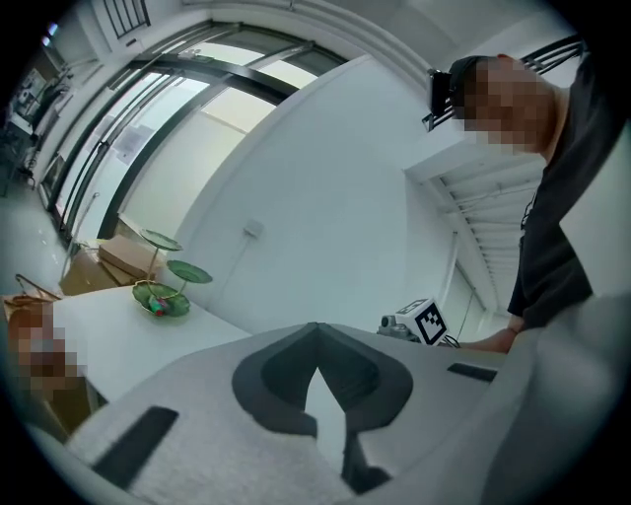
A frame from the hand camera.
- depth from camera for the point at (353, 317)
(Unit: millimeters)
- Depth: 997 mm.
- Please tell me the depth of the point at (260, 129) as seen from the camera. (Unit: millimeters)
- Roughly 801 mm.
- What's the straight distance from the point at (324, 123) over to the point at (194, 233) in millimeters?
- It comes to 1198 mm.
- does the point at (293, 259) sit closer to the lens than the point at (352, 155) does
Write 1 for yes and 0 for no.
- 1
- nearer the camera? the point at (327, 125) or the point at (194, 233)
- The point at (194, 233).
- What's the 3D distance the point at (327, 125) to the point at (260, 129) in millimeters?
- About 521 mm.
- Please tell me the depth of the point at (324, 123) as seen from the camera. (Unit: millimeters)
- Approximately 959 mm.
